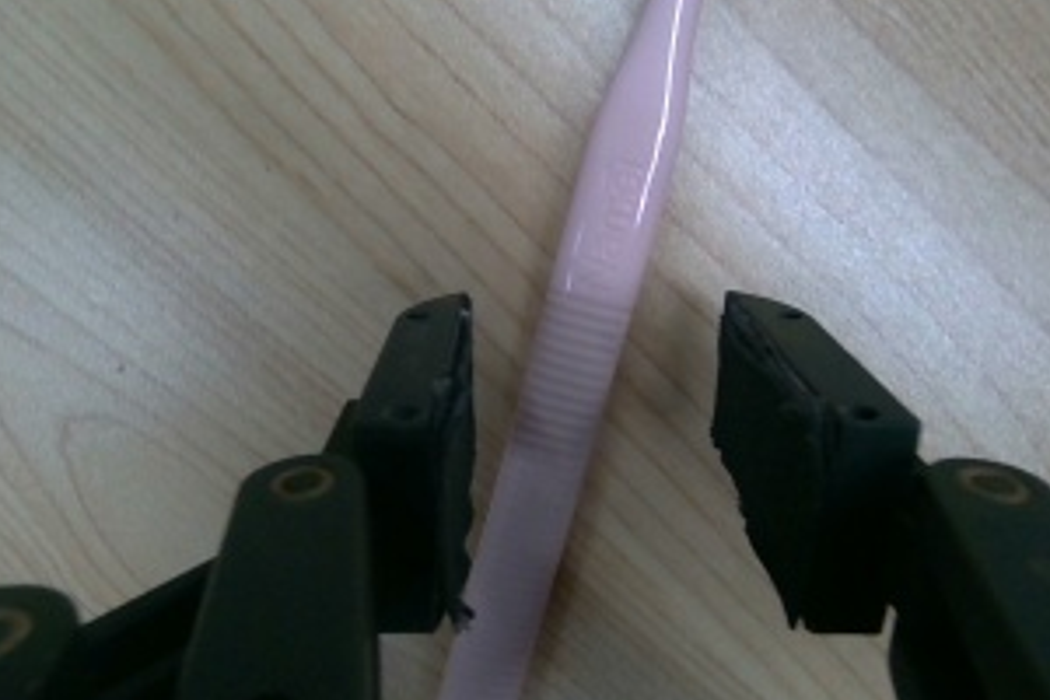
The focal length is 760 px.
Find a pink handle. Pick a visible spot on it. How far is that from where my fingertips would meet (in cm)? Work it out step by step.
Where the fingertips would meet: pixel (590, 369), depth ≈ 11.2 cm
Pink handle: pixel (614, 208), depth ≈ 11.6 cm
Forward = object depth - fingertip depth = 11.6 - 11.2 = 0.4 cm
Right of the fingertips ≈ 0.4 cm
Down from the fingertips ≈ -2.4 cm
Total distance = √(forward² + right² + down²) = √(0.4² + 0.4² + (-2.4)²) = 2.5 cm
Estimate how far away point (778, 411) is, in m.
0.079
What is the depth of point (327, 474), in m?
0.069
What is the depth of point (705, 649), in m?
0.126
